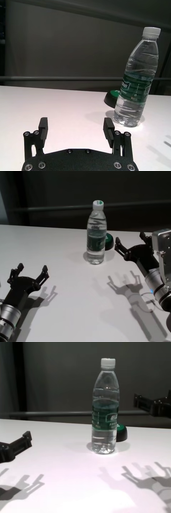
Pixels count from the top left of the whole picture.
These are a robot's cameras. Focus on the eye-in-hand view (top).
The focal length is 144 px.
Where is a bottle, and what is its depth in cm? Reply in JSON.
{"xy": [137, 83], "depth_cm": 29.1}
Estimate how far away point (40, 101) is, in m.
0.387
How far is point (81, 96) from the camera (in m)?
0.463
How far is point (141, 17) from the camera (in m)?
1.026
